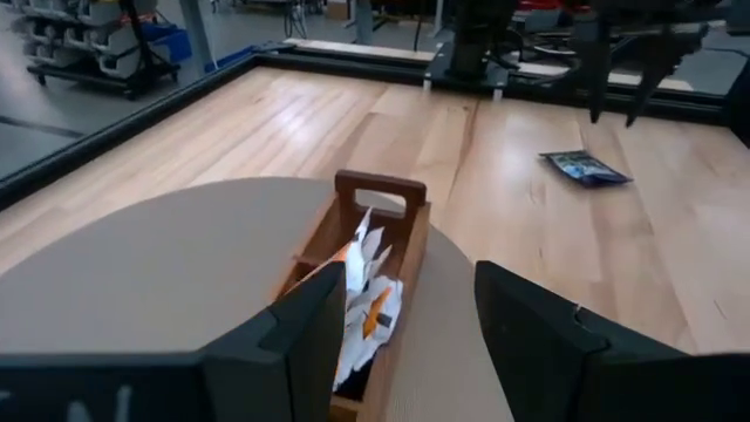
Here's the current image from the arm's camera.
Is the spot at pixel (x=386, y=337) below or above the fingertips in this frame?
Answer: The spot at pixel (x=386, y=337) appears below the fingertips in the frame.
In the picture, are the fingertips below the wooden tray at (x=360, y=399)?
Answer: No.
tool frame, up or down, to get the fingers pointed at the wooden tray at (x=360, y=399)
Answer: Go down.
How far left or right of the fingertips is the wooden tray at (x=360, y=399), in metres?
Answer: Close to 0.02 metres left.
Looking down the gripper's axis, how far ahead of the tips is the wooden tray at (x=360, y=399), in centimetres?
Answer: Estimated 4 centimetres.
